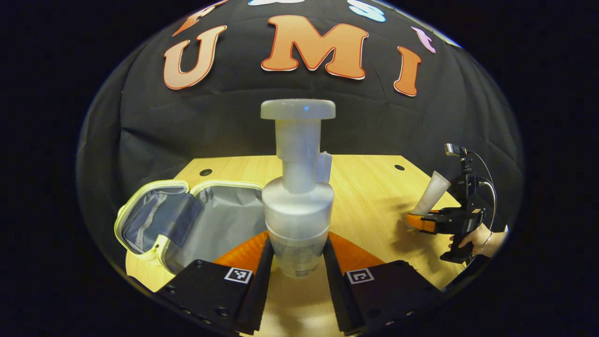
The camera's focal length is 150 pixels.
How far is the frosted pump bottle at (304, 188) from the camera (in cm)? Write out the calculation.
Actual size ~ 4.3 cm
Edges: (264, 188), (332, 188)
Size in the image = 332 - 264 = 68 px
Depth = focal length * actual size / size in the image = 150 * 4.3 / 68 = 9.5 cm
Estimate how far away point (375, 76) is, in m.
0.44
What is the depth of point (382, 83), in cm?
45.7
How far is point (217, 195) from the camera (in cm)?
36.8
